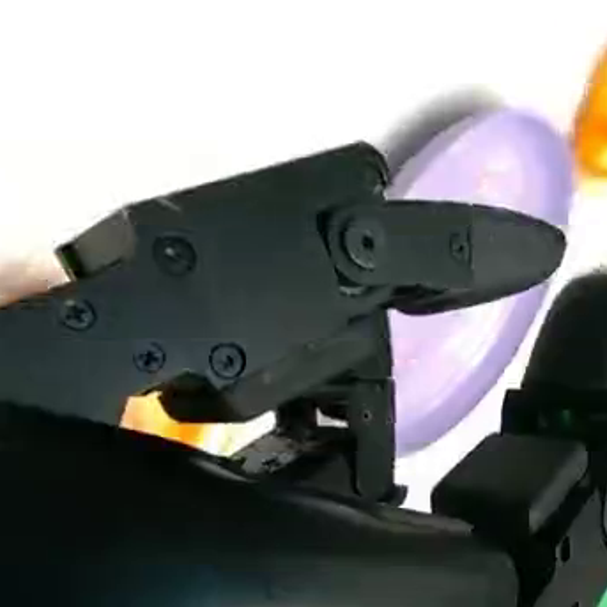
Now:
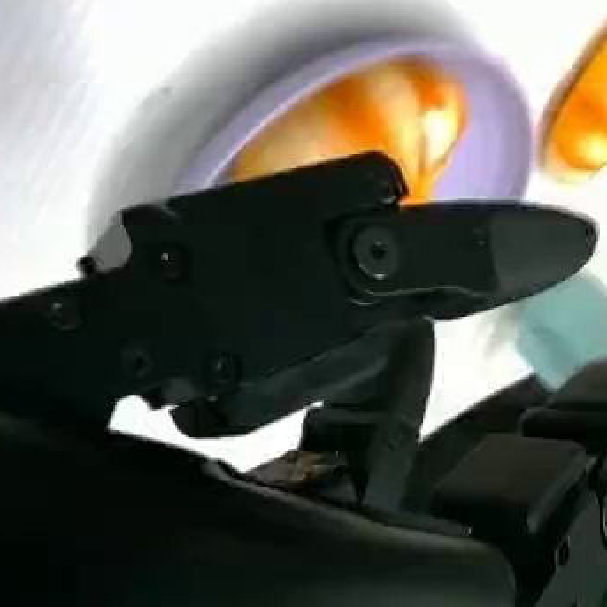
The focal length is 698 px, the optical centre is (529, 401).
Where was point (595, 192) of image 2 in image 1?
out of view
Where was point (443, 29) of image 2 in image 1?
[489, 99]
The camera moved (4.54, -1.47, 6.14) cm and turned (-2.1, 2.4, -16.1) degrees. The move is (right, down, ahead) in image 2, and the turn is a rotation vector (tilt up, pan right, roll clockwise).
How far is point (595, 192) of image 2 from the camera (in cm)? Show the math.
Match in image 1: out of view, so can't triangulate
Depth by eye: about 49.5 cm
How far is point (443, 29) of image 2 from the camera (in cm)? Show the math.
Match in image 1: (489, 99)
Lens distortion: small
Corrected for the turn = (489, 99) rotated by (2.1, -2.4, 16.1) degrees = (550, 65)
Disparity in x = 550 - 443 = 107 px
Pixels from centre = 550 - 529 = 21 px
Depth = (focal length * move right - pixels from centre * move ahead) / disparity = (698 * 4.54 - 21 * 6.14) / 107 = (3168.92 - 128.94) / 107 = 3039.98 / 107 = 28.4 cm
